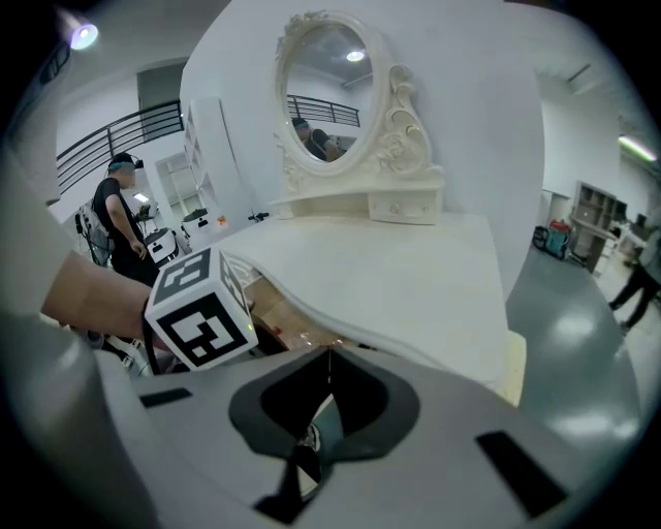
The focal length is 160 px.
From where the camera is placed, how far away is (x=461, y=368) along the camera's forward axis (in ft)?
0.301

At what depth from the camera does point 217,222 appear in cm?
155.9

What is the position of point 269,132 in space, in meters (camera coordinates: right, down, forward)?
(-0.339, -0.713, 0.647)

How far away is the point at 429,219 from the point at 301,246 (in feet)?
0.984

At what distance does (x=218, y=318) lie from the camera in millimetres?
92

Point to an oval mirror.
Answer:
[325,94]

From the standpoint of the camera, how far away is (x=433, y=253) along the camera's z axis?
8.92 inches

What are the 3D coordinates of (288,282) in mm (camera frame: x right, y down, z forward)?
(-71, 27, 247)

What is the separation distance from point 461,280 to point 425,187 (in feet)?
0.697

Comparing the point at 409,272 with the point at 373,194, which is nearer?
the point at 409,272

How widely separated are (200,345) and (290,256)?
0.824 ft

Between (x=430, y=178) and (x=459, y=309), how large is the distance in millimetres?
365

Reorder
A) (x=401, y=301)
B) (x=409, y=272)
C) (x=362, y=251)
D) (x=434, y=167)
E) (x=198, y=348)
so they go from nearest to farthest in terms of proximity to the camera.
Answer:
(x=198, y=348) → (x=401, y=301) → (x=409, y=272) → (x=362, y=251) → (x=434, y=167)

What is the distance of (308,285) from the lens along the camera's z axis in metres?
0.231

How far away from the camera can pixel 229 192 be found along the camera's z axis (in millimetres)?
1084

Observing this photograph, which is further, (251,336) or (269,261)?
(269,261)

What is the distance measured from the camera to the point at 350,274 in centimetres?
23.0

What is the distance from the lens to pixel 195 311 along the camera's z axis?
84 millimetres
